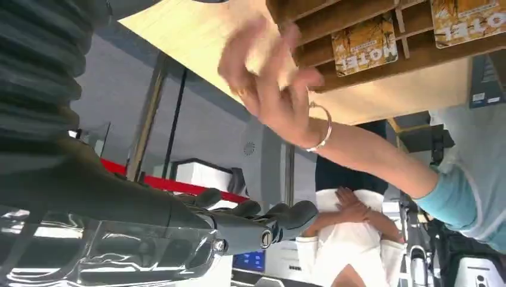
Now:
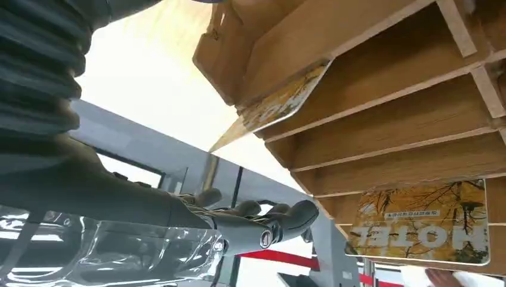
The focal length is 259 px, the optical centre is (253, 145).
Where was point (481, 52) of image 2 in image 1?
out of view
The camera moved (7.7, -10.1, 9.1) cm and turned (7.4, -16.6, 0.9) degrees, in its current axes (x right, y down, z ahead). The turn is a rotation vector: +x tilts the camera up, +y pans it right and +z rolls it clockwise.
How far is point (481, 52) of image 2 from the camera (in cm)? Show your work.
In image 1: out of view, so can't triangulate
Depth ~ 7.8 cm
